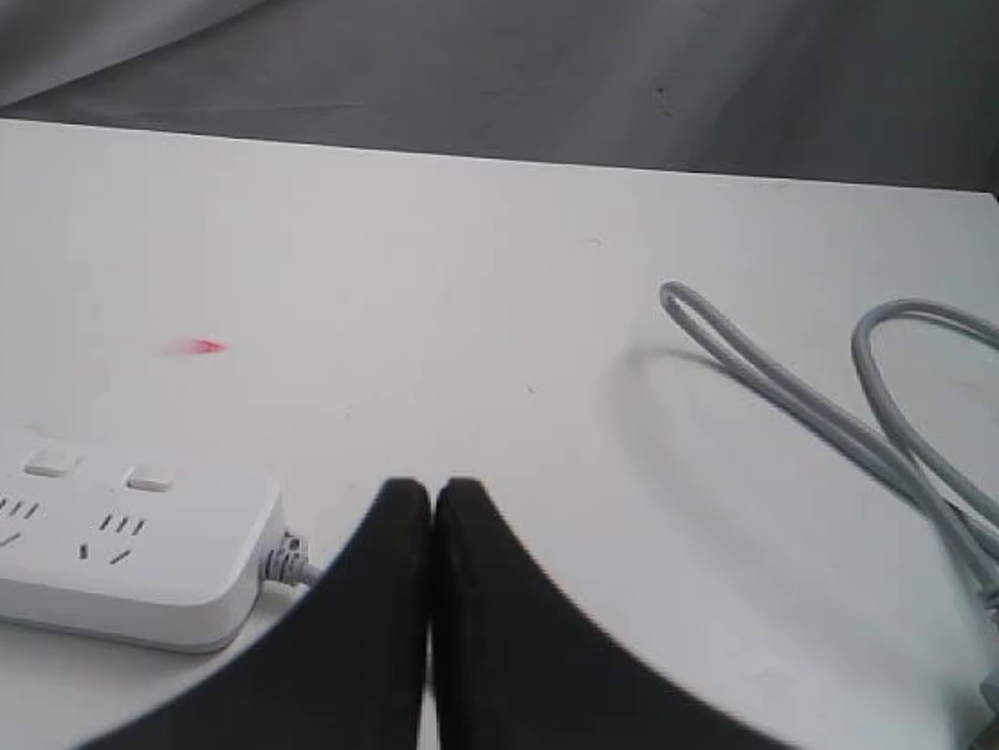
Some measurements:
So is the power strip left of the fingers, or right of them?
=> Left.
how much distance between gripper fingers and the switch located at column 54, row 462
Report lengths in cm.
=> Approximately 27.4 cm.
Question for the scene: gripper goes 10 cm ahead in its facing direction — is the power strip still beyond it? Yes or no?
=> Yes.
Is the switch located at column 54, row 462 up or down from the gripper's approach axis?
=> Down.
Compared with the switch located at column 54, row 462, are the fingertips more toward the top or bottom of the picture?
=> Bottom.
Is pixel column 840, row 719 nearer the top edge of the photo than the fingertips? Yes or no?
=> No.
